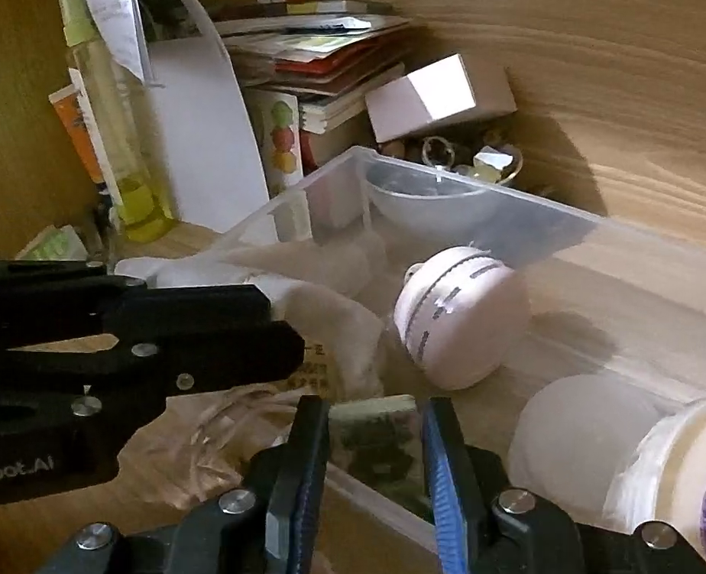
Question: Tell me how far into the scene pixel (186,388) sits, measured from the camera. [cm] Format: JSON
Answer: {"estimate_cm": 11.7}

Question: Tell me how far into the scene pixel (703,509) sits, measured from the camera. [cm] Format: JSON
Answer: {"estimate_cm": 7.4}

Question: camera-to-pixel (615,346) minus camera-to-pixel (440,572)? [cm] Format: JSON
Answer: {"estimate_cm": 6.6}

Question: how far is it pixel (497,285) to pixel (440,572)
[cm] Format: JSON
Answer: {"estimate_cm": 11.6}

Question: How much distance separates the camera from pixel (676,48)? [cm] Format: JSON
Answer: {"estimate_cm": 20.5}

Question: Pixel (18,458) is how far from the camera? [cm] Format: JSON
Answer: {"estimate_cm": 7.1}

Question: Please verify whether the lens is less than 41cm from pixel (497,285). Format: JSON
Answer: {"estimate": true}

